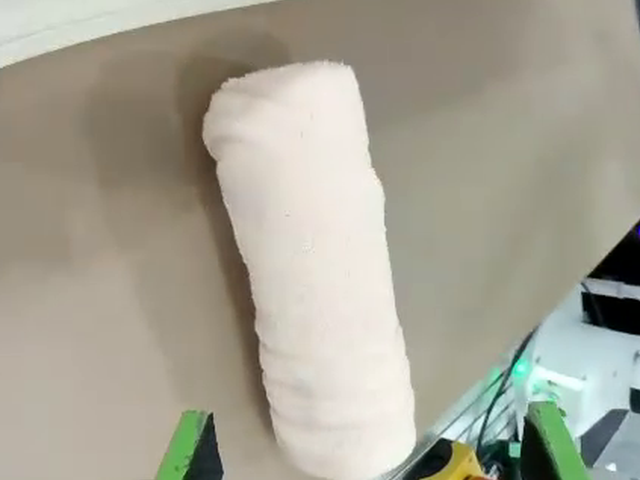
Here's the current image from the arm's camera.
The depth at the cream towel at (320, 276) is 0.241 m.
Point (559, 34) sits 0.498 m from the camera.
The estimated depth of point (198, 476) from the camera is 0.118 m.
